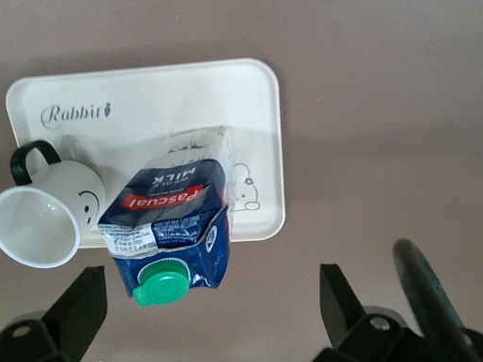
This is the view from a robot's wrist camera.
- Looking at the green cap @ (164,278), how wide is it? Report lengths in inches. Tell me briefly.
- I'd estimate 1.2 inches.
- 6 inches: is the cup @ (41,217) wider than that? (Y/N)
- N.
